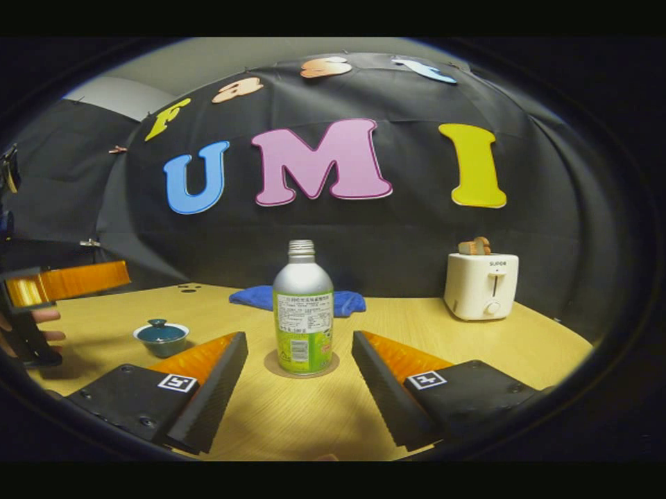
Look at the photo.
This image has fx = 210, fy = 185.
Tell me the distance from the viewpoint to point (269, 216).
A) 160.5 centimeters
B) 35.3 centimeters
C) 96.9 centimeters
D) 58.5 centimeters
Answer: D) 58.5 centimeters
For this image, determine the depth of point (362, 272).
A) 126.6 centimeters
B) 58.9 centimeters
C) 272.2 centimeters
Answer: B) 58.9 centimeters
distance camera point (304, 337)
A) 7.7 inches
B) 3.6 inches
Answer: A) 7.7 inches
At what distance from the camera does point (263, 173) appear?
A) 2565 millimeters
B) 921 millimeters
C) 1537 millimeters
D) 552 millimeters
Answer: D) 552 millimeters
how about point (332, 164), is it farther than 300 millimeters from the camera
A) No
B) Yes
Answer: B) Yes
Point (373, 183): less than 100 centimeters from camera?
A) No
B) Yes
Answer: B) Yes
